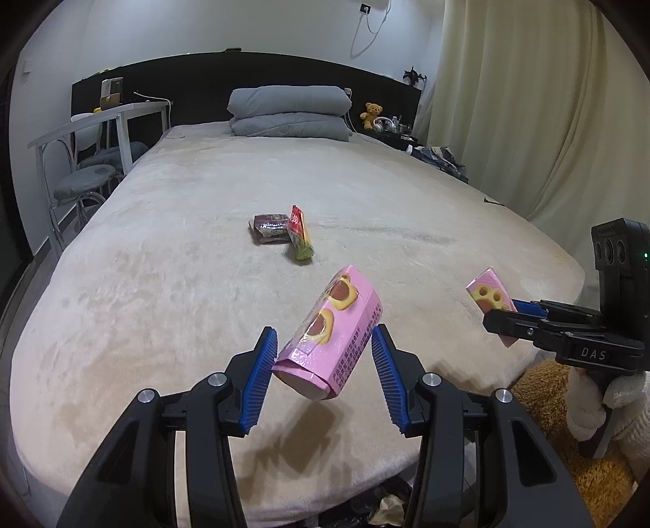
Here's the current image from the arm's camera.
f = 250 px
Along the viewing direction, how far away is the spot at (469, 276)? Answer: approximately 37.4 cm
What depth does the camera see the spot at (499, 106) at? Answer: approximately 111.3 cm
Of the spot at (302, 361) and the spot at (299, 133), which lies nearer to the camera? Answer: the spot at (302, 361)
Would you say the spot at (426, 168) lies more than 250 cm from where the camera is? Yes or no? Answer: no
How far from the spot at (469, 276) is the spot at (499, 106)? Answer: approximately 163.1 cm
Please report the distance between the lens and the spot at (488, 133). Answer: approximately 128.5 cm
